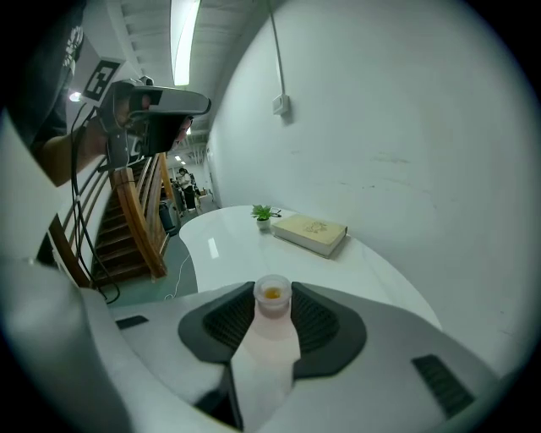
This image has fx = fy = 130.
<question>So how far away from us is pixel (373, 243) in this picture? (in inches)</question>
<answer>15 in</answer>
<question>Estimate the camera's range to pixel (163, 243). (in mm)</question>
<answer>1684 mm</answer>
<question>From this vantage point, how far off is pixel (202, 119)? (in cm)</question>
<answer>260 cm</answer>
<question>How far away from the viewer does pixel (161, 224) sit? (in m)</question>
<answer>1.84 m</answer>
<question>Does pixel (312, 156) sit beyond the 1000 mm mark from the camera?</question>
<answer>no</answer>
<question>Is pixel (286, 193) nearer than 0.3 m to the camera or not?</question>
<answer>no</answer>
